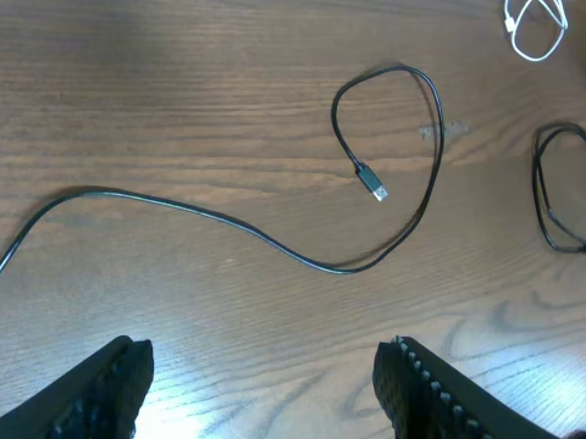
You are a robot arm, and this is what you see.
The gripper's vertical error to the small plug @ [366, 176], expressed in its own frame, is 7 centimetres down.
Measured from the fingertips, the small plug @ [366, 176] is 36 centimetres away.
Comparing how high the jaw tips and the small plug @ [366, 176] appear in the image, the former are lower.
